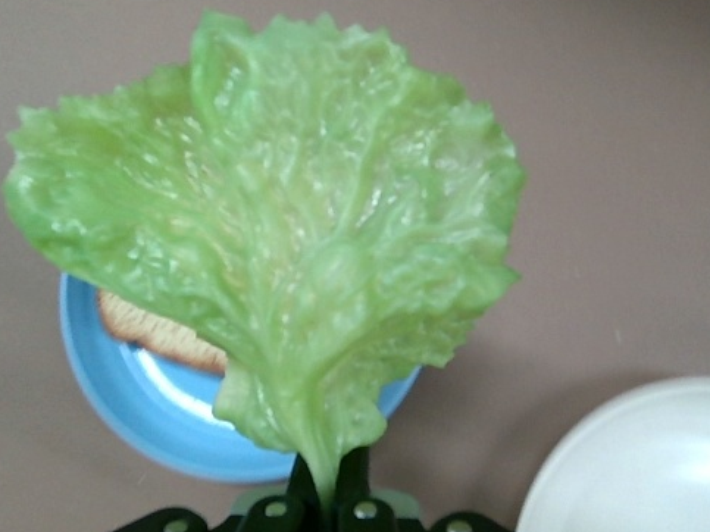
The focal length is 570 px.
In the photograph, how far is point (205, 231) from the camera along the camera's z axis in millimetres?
115

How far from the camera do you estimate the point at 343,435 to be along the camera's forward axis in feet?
0.434

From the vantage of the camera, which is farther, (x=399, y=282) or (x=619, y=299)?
(x=619, y=299)

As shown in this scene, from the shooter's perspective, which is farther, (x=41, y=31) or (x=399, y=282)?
(x=41, y=31)

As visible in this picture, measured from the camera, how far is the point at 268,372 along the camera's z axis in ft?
0.397

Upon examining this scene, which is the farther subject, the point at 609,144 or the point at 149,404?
the point at 609,144

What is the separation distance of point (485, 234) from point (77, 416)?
28.9cm

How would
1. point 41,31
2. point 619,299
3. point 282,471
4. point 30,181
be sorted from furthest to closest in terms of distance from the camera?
point 41,31 > point 619,299 > point 282,471 > point 30,181

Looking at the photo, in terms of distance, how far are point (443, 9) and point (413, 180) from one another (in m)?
0.268

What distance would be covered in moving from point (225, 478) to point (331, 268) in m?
0.208

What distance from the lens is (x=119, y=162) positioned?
4.47 inches

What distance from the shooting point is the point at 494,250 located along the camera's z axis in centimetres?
12.1

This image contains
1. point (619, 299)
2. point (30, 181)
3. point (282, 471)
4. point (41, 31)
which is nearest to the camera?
point (30, 181)

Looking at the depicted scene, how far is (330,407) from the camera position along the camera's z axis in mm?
129

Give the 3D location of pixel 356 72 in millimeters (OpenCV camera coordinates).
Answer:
(0, -39, 116)

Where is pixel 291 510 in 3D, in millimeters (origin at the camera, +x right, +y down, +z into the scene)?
(-13, 51, 118)

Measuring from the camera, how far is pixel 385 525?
0.112m

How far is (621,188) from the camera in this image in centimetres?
32.0

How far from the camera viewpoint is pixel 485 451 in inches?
11.92

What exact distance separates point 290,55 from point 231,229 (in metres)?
0.037

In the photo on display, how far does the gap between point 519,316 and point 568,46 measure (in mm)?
166

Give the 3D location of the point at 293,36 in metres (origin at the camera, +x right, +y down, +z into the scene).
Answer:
(-0.013, -0.047, 0.116)

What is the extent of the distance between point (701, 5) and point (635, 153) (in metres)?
0.104
